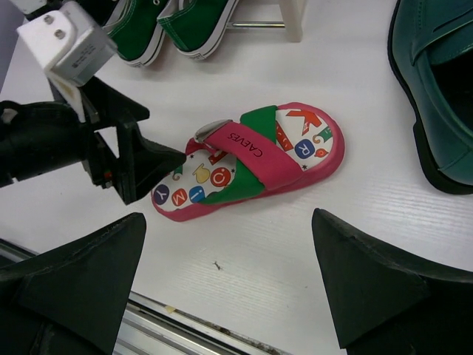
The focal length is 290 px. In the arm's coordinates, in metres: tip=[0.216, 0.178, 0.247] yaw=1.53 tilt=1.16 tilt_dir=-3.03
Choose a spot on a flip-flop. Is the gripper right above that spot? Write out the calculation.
Flip-flop: pixel (251, 159)
Where the gripper would land: (299, 239)
Offset right in the picture: about -0.030 m
Offset up in the picture: about 0.078 m
Picture right, in the arm's axes = (cos(yaw), sin(yaw)) = (cos(1.53), sin(1.53)) = (0.041, 0.999)
Picture up, in the arm's axes = (-sin(yaw), cos(yaw)) = (-0.999, 0.041)
Move = offset right * picture right + offset up * picture up = -0.030 * (0.041, 0.999) + 0.078 * (-0.999, 0.041) = (-0.079, -0.027) m
Target = tip + move = (0.216, 0.178) + (-0.079, -0.027) = (0.137, 0.151) m
Distance to move = sqrt((-0.079)^2 + (-0.027)^2) = 0.083 m
Lined up (within 0.02 m)? 0.083 >= 0.02, so no
